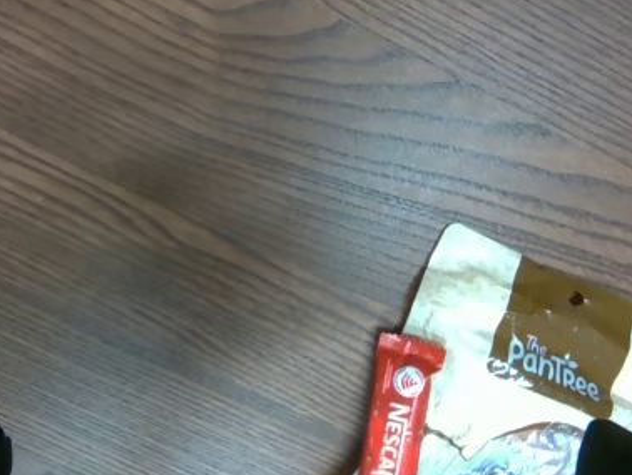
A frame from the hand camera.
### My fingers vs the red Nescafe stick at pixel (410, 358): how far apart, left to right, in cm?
6.2 right

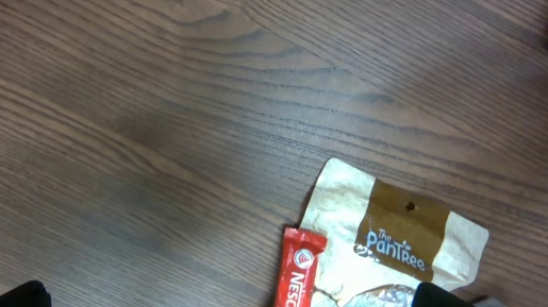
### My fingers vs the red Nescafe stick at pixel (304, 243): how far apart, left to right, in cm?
6.2 right

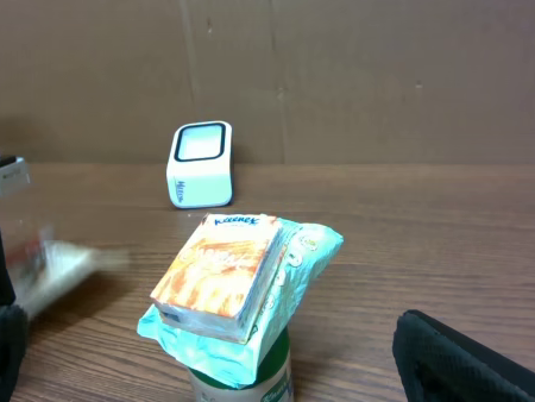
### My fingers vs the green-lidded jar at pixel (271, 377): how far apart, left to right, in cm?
3.3 right

